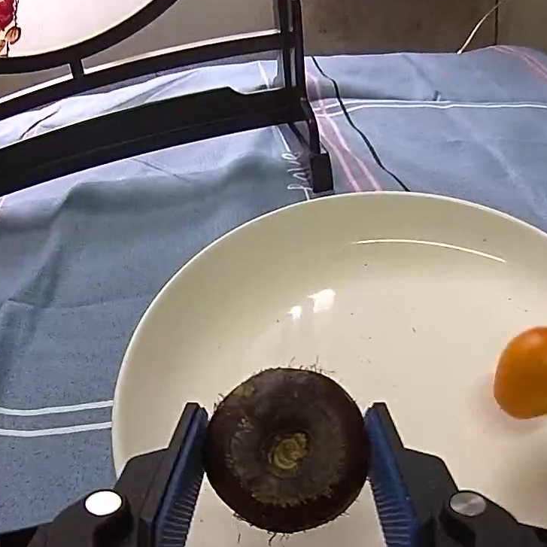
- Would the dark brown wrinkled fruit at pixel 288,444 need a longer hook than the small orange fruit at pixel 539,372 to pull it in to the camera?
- No.
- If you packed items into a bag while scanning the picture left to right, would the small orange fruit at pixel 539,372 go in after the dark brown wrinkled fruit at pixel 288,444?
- Yes.
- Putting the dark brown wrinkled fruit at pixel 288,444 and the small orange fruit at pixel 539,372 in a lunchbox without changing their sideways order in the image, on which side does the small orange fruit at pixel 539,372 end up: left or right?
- Right.
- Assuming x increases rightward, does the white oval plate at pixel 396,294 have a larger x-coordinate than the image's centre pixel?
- Yes.
